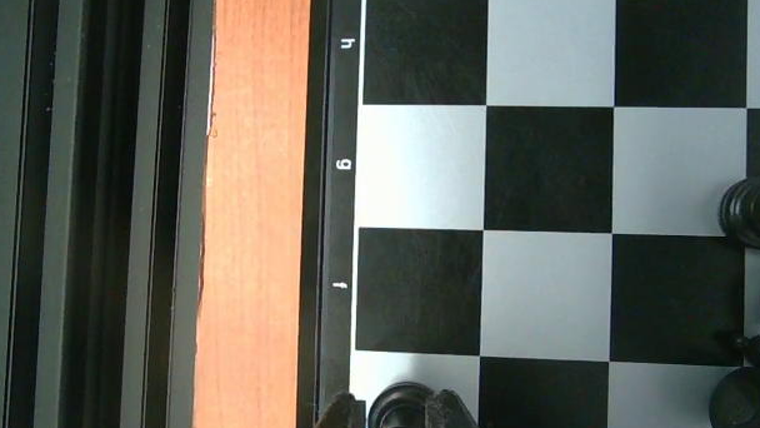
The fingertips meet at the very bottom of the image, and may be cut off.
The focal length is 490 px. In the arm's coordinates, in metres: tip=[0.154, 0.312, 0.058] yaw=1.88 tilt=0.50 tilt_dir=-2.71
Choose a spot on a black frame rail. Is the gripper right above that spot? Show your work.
Black frame rail: pixel (100, 31)
Where the gripper would land: (393, 418)
Gap right in the image ≈ -0.098 m
Gap up in the image ≈ 0.103 m
Image right, in the arm's axes = (cos(yaw), sin(yaw)) = (cos(1.88), sin(1.88)) = (-0.304, 0.953)
Image up, in the arm's axes = (-sin(yaw), cos(yaw)) = (-0.953, -0.304)
Move = gap right × image right + gap up × image up = -0.098 × (-0.304, 0.953) + 0.103 × (-0.953, -0.304) = (-0.068, -0.125) m
Goal = tip + move = (0.154, 0.312) + (-0.068, -0.125) = (0.086, 0.187) m
Length of the move = √((-0.068)² + (-0.125)²) = 0.142 m
Lined up (within 0.02 m)? 0.142 ≥ 0.02, so no
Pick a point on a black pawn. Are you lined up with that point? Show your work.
Black pawn: pixel (753, 213)
Where the gripper would land: (393, 418)
Gap right in the image ≈ 0.079 m
Gap up in the image ≈ 0.042 m
Image right, in the arm's axes = (cos(yaw), sin(yaw)) = (cos(1.88), sin(1.88)) = (-0.304, 0.953)
Image up, in the arm's axes = (-sin(yaw), cos(yaw)) = (-0.953, -0.304)
Move = gap right × image right + gap up × image up = 0.079 × (-0.304, 0.953) + 0.042 × (-0.953, -0.304) = (-0.064, 0.063) m
Goal = tip + move = (0.154, 0.312) + (-0.064, 0.063) = (0.090, 0.375) m
Length of the move = √((-0.064)² + 0.063²) = 0.090 m
Lined up (within 0.02 m)? 0.090 ≥ 0.02, so no
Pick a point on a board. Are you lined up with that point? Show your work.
Board: pixel (544, 117)
Where the gripper would land: (393, 418)
Gap right in the image ≈ 0.035 m
Gap up in the image ≈ 0.067 m
Image right, in the arm's axes = (cos(yaw), sin(yaw)) = (cos(1.88), sin(1.88)) = (-0.304, 0.953)
Image up, in the arm's axes = (-sin(yaw), cos(yaw)) = (-0.953, -0.304)
Move = gap right × image right + gap up × image up = 0.035 × (-0.304, 0.953) + 0.067 × (-0.953, -0.304) = (-0.074, 0.013) m
Goal = tip + move = (0.154, 0.312) + (-0.074, 0.013) = (0.080, 0.325) m
Length of the move = √((-0.074)² + 0.013²) = 0.075 m
Lined up (within 0.02 m)? 0.075 ≥ 0.02, so no
